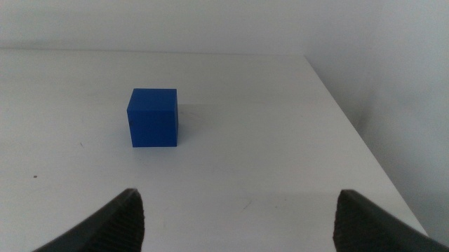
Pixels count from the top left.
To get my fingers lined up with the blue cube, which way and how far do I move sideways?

8.9 centimetres to the left

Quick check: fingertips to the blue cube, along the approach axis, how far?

Approximately 23.7 centimetres

